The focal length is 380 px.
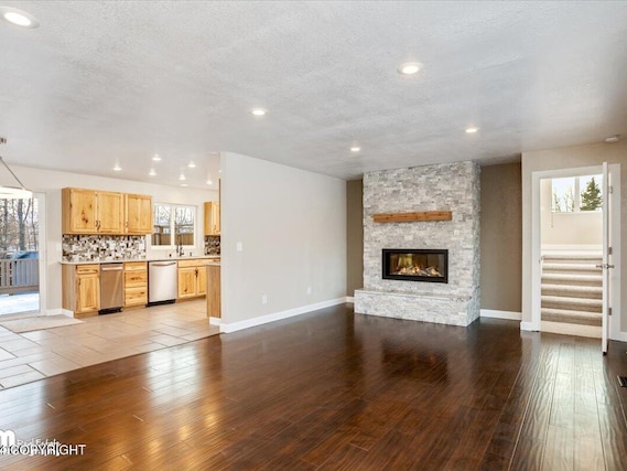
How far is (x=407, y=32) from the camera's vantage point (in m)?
2.24

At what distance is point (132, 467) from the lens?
85.9 inches

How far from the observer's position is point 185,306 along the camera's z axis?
7.64 metres

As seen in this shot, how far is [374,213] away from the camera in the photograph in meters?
6.86

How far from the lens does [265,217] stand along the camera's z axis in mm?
6024

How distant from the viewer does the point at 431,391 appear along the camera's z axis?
10.7ft

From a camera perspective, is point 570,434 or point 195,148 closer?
point 570,434

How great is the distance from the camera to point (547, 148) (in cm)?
509

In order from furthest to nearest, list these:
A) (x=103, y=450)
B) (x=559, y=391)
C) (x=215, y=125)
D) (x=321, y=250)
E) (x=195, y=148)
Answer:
(x=321, y=250)
(x=195, y=148)
(x=215, y=125)
(x=559, y=391)
(x=103, y=450)

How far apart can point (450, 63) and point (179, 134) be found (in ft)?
10.0

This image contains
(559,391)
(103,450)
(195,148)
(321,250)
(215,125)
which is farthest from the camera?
(321,250)

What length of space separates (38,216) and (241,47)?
20.3 feet

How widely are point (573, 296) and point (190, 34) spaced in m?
6.80

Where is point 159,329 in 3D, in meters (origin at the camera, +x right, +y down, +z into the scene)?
(-2.25, 1.36, 5.61)

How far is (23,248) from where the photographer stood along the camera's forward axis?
6.64 m

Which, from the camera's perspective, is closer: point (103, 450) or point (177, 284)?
point (103, 450)

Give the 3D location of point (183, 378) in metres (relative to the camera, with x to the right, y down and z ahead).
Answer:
(-1.21, 1.33, 3.57)

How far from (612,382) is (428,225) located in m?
3.37

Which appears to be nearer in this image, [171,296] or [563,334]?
[563,334]

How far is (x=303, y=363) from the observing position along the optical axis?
403 centimetres

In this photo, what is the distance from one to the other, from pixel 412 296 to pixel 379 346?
5.85 feet

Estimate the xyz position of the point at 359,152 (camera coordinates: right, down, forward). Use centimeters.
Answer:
(66, -117, 542)

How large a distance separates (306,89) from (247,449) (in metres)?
2.63
